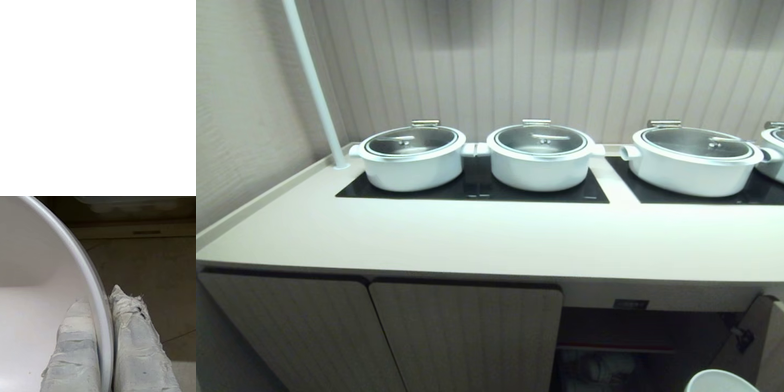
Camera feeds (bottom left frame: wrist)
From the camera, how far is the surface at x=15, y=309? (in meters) 0.165 m
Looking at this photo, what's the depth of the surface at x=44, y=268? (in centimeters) 15.1 cm
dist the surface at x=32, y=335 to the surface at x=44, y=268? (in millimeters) 35 mm
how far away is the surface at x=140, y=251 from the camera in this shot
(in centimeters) 100.3 cm
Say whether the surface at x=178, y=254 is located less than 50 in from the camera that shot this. yes
